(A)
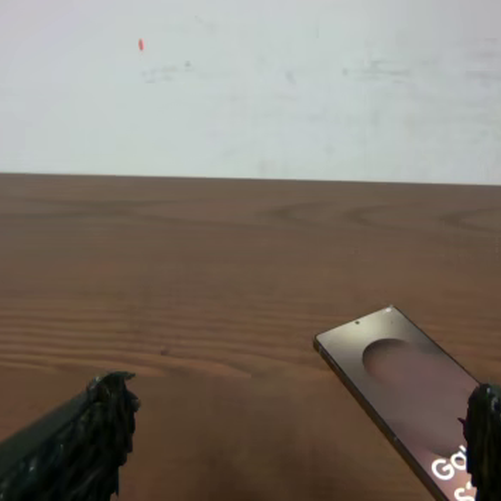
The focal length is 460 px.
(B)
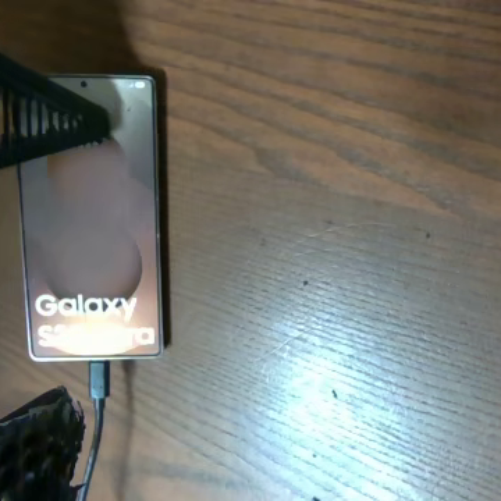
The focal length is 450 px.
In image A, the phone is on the right.
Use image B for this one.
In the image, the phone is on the left.
